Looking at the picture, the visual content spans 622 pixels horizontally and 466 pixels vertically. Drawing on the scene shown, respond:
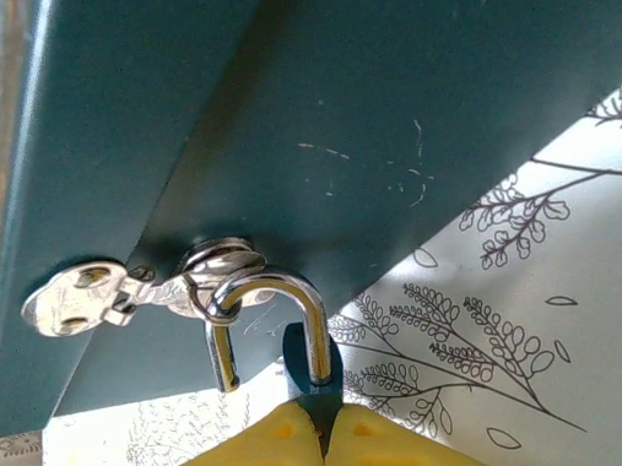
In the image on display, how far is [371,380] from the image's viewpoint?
0.111m

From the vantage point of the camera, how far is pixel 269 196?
0.071 metres

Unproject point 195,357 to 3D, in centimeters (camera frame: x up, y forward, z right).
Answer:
(-3.1, 11.7, -2.8)

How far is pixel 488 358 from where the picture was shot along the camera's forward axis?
87 mm

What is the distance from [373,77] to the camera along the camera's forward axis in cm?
5.7

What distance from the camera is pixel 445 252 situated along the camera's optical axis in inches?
3.76

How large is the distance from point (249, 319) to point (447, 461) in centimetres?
5.3

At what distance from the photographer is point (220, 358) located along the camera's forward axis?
0.089 metres

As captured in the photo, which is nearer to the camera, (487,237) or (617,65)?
(617,65)

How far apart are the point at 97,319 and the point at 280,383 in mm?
79

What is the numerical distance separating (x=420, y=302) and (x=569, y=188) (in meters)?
0.038

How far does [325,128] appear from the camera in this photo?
0.062m

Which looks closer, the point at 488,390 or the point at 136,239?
the point at 136,239

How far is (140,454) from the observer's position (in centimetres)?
24.8

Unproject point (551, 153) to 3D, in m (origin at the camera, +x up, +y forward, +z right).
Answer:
(0.013, 0.079, 0.040)

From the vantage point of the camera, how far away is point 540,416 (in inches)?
3.08

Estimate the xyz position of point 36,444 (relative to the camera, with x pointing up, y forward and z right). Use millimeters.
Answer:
(-272, 604, -352)

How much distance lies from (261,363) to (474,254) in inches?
2.96

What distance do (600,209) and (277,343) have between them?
86 mm

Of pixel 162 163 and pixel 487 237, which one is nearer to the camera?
pixel 162 163
